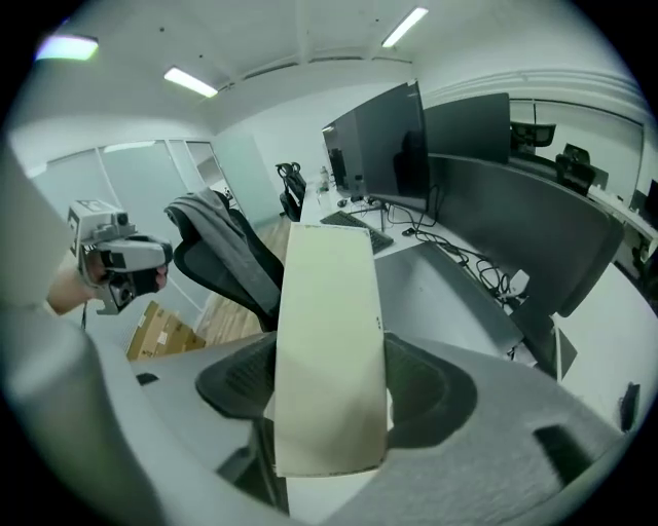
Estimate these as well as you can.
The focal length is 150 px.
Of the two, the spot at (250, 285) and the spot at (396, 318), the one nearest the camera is the spot at (396, 318).
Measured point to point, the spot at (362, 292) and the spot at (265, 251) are 35.1 in apart.
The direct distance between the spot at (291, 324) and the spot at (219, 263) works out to 25.5 in.
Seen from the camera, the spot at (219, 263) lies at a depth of 22.1 in.
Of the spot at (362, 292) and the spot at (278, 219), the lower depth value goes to the spot at (362, 292).
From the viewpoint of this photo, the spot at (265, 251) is 34.8 in away.
